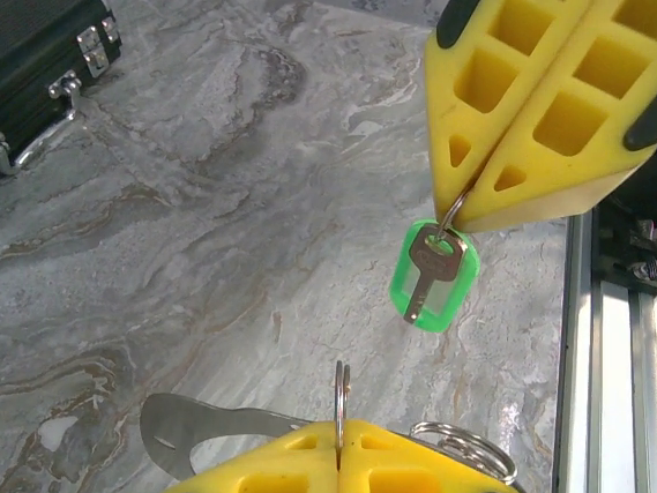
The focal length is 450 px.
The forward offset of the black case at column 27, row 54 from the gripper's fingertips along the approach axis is 34.4 cm.
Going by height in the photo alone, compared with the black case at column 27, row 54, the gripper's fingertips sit lower.
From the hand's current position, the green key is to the right.
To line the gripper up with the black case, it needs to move 25.6 cm left.
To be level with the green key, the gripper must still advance 3.7 cm.
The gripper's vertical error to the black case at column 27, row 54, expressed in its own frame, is 7.9 cm up.
